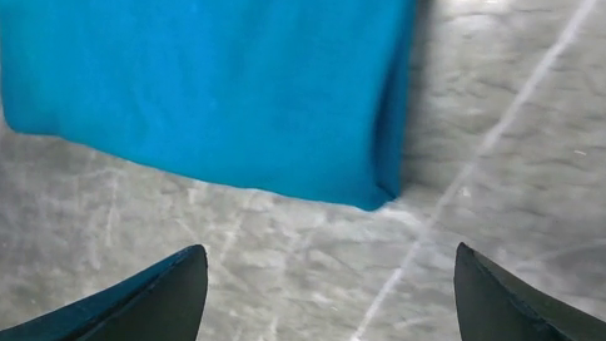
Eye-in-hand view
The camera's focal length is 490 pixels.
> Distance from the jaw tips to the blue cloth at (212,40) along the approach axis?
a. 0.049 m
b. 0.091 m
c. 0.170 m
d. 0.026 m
b
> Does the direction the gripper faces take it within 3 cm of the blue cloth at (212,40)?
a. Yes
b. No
b
